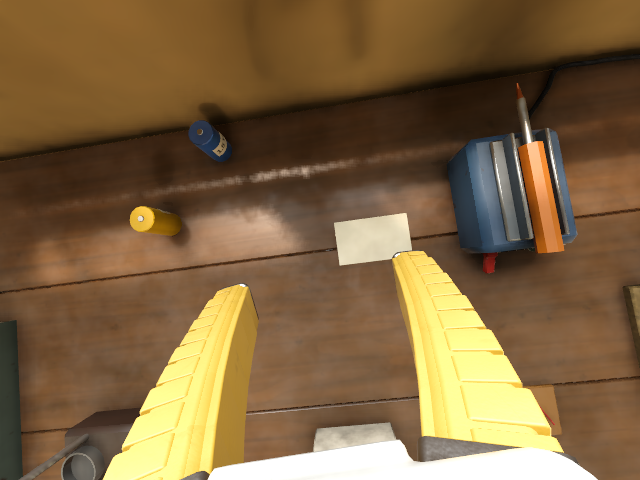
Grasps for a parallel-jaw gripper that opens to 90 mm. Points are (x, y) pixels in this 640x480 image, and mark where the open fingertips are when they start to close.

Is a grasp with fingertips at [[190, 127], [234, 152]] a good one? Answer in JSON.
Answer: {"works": false, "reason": "blocked"}

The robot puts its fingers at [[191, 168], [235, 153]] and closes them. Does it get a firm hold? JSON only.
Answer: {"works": false, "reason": "slips"}

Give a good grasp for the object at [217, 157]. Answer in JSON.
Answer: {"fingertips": [[185, 144], [239, 141]]}

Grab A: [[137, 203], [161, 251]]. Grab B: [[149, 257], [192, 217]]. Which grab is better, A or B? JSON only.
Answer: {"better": "A", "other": "slips"}

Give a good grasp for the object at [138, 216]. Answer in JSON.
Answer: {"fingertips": [[153, 241], [162, 202]]}

